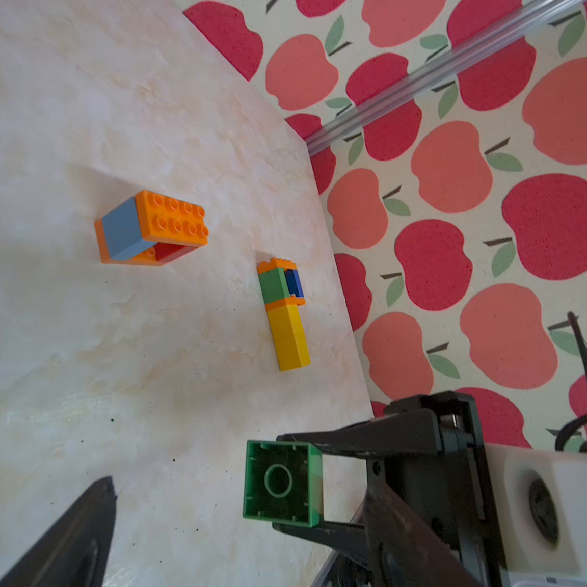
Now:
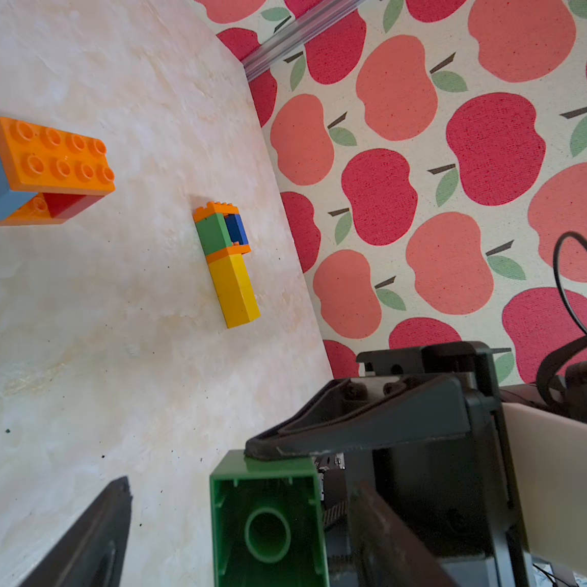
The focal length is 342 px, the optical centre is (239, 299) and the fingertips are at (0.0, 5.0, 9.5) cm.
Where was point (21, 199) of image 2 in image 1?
[145, 246]
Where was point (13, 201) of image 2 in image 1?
[140, 247]
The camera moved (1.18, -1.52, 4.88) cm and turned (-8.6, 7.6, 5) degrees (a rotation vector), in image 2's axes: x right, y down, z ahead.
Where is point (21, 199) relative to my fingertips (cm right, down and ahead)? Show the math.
Match in image 1: (145, 246)
Lens distortion: small
Without the rotation = (145, 246) rotated by (8.6, -7.6, -5) degrees = (83, 199)
Shift in x = 83 - 21 = 62 px
Pixels from centre = 83 - 239 = -156 px
Depth = (focal length * move right - pixels from centre * move ahead) / shift = (342 * 1.18 - (-156) * 4.88) / 62 = (403.56 - (-761.28)) / 62 = 1164.84 / 62 = 18.8 cm
Right of the camera ~ -12.0 cm
Down from the camera ~ -5.1 cm
Offset = (right, down, depth) - fingertips = (-12.0, -5.1, 18.8) - (0.0, 5.0, 9.5) = (-12.0, -10.1, 9.3) cm
Would the fingertips close on that exact spot? no
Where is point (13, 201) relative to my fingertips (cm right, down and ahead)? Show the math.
Match in image 1: (140, 247)
Lens distortion: small
Without the rotation = (140, 247) rotated by (8.6, -7.6, -5) degrees = (77, 201)
Shift in x = 77 - 13 = 64 px
Pixels from centre = 77 - 239 = -162 px
Depth = (focal length * move right - pixels from centre * move ahead) / shift = (342 * 1.18 - (-162) * 4.88) / 64 = (403.56 - (-790.56)) / 64 = 1194.12 / 64 = 18.7 cm
Right of the camera ~ -12.3 cm
Down from the camera ~ -5.1 cm
Offset = (right, down, depth) - fingertips = (-12.3, -5.1, 18.7) - (0.0, 5.0, 9.5) = (-12.3, -10.1, 9.2) cm
Would the fingertips close on that exact spot? no
